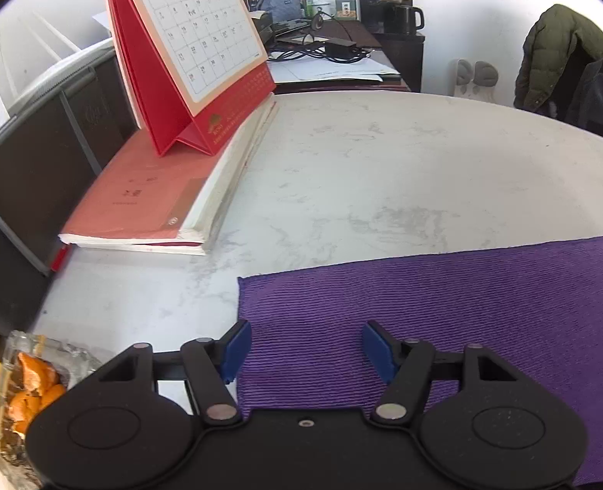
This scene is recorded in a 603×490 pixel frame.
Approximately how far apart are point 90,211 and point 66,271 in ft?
0.245

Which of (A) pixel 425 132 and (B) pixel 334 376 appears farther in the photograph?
(A) pixel 425 132

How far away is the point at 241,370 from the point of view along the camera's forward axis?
0.157m

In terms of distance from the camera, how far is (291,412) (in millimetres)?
59

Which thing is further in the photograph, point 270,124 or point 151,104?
point 270,124

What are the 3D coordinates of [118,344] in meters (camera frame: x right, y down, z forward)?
(-0.138, 0.073, 0.175)

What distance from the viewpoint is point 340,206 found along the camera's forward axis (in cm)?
23.1

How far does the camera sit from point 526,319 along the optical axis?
14.5 centimetres

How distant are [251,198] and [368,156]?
12.1 centimetres

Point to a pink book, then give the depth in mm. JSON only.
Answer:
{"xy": [146, 196], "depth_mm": 228}

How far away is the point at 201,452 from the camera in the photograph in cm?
4.5

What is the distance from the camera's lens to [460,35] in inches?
46.78

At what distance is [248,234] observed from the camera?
0.224 metres

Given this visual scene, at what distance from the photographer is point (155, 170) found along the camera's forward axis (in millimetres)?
254

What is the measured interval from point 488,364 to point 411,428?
4.3 cm

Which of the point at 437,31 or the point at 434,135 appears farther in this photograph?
the point at 437,31

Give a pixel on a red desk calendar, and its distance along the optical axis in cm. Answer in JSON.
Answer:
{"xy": [208, 73], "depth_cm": 22.4}

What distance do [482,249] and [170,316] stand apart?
0.236 m

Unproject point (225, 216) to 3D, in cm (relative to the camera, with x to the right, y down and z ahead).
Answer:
(-6.5, -2.5, 24.0)
